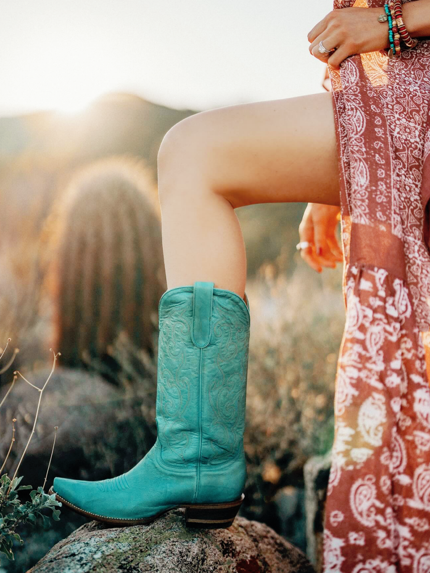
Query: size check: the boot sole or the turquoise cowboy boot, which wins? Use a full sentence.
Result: Measured along its longest side, the larger of the boot sole and the turquoise cowboy boot is the turquoise cowboy boot.
